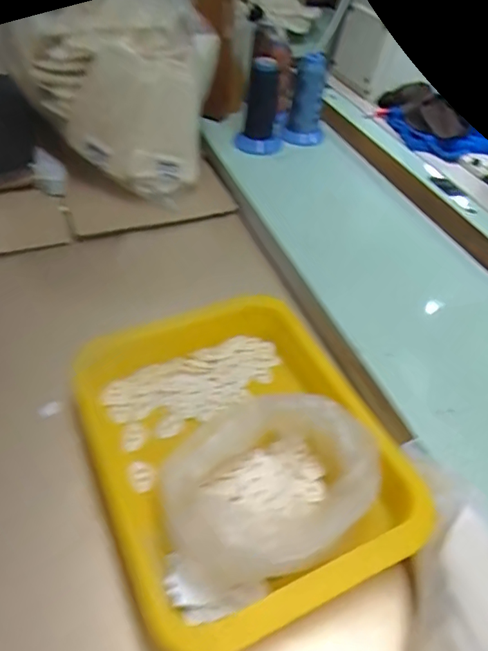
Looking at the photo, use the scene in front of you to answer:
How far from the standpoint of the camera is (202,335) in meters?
0.448

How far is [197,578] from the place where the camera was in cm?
31.8

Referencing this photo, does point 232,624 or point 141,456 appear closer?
point 232,624

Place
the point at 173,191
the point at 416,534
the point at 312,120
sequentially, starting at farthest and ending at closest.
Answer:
1. the point at 312,120
2. the point at 173,191
3. the point at 416,534

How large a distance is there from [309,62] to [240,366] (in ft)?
1.520

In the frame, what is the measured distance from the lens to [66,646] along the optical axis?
469 mm

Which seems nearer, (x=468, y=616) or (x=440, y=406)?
(x=468, y=616)

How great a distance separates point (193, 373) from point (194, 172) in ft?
1.038

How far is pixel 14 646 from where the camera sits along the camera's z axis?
1.550 feet

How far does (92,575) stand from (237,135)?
1.860ft

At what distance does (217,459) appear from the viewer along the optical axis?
0.365 meters

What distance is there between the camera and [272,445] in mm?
393

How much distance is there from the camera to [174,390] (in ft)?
1.406

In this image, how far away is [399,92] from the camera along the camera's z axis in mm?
771

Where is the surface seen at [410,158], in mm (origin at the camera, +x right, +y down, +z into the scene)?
(219, -219, 657)

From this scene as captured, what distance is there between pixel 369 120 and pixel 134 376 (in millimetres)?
527

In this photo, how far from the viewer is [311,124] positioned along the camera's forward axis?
2.378 ft

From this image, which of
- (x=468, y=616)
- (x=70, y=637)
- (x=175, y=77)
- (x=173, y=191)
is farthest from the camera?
(x=173, y=191)

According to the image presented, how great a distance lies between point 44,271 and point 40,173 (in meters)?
0.175

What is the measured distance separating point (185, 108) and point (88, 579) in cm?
52.2

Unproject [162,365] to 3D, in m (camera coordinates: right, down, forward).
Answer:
(-0.073, 0.036, 0.444)

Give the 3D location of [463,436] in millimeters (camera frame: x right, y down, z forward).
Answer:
(166, 84, 378)

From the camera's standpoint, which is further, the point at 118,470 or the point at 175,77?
the point at 175,77
